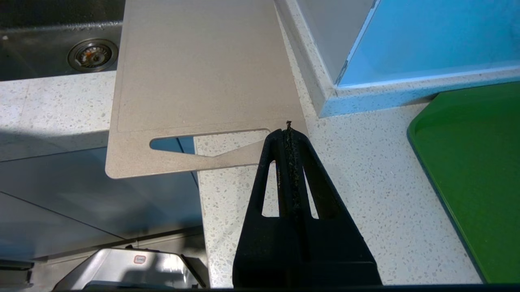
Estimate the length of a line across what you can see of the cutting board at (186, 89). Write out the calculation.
Actual span ≈ 23.4 cm
Edge pixels: (115, 89), (295, 89)
Apparent span = 295 − 115 = 180 px
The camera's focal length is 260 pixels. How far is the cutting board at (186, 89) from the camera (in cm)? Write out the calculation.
Distance = focal length × actual span ÷ apparent span = 260 × 23.4 ÷ 180 = 33.8 cm
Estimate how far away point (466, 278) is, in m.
0.257
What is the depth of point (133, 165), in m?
0.289
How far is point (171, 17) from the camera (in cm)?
39.8
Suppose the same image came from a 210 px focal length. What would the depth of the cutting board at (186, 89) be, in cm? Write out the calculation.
Distance = focal length × actual span ÷ apparent span = 210 × 23.4 ÷ 180 = 27.3 cm
